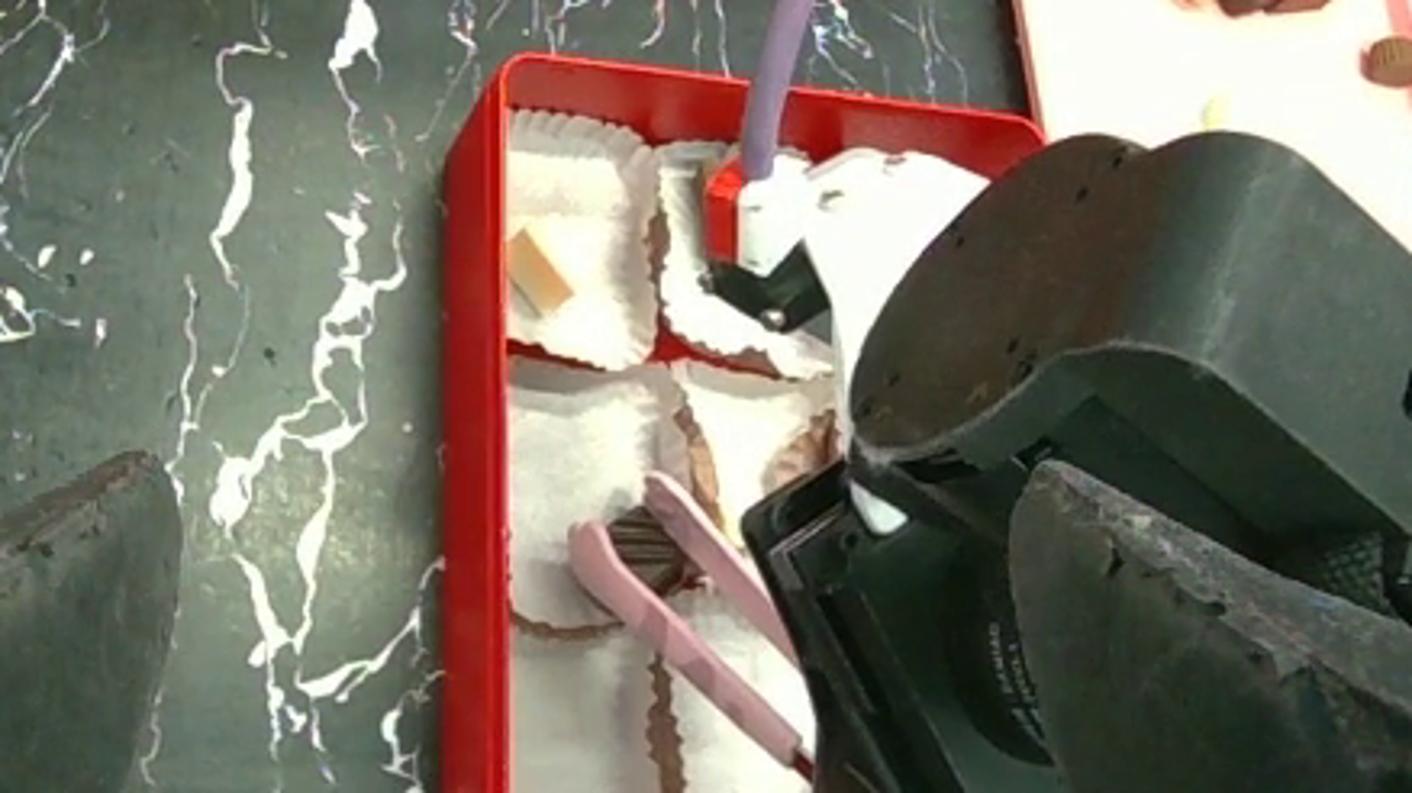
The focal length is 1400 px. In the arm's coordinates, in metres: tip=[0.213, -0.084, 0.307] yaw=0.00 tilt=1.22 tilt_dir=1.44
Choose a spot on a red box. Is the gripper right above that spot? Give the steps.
Red box: at (672, 107)
Where the gripper would land: (280, 674)
Offset right in the image ≈ 0.110 m
Offset up in the image ≈ 0.185 m
Image right, in the arm's axes = (cos(yaw), sin(yaw)) = (cos(0.00), sin(0.00)) = (1.000, 0.000)
Image up, in the arm's axes = (-sin(yaw), cos(yaw)) = (0.000, 1.000)
Move = offset right * image right + offset up * image up = 0.110 * (1.000, 0.000) + 0.185 * (0.000, 1.000) = (0.110, 0.185) m
New position = tip + move = (0.213, -0.084) + (0.110, 0.185) = (0.323, 0.101) m
Distance to move = sqrt(0.110^2 + 0.185^2) = 0.215 m
Lined up (within 0.02 m)? 0.215 >= 0.02, so no
